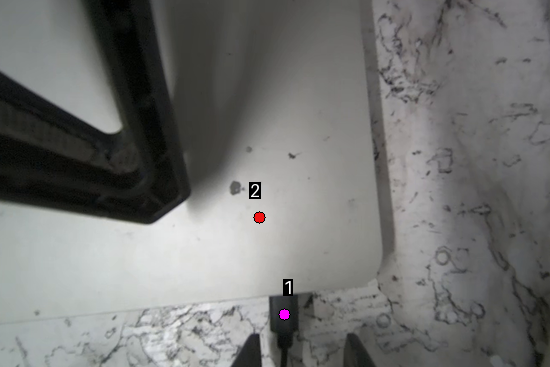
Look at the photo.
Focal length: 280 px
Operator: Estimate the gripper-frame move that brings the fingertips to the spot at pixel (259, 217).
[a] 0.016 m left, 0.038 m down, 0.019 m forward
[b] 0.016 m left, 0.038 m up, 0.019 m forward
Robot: [b] 0.016 m left, 0.038 m up, 0.019 m forward
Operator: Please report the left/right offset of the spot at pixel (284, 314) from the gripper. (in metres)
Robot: 0.008 m left
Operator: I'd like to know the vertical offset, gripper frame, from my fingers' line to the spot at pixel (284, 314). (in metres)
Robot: 0.009 m up
